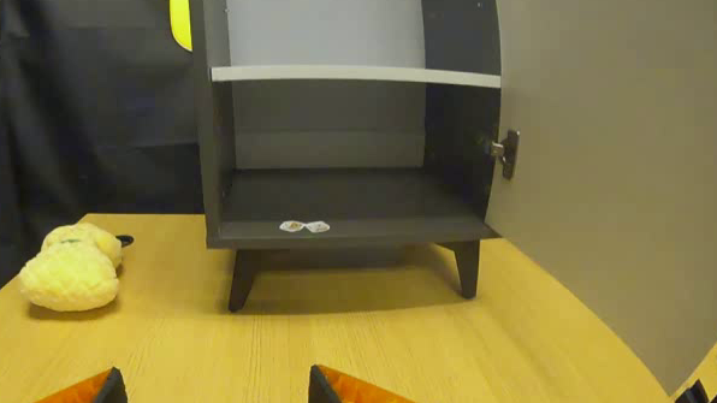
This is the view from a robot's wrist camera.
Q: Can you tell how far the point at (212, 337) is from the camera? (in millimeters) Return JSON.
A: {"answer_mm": 381}
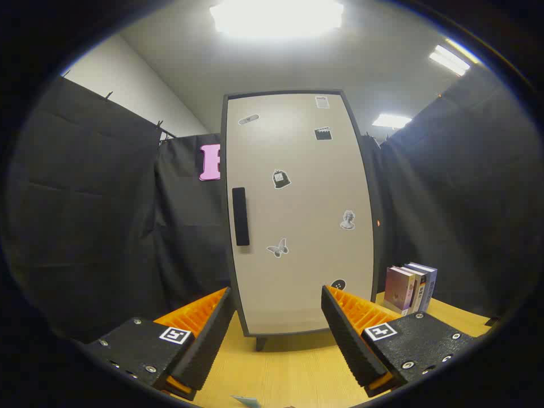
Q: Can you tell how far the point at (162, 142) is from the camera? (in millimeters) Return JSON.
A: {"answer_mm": 1124}
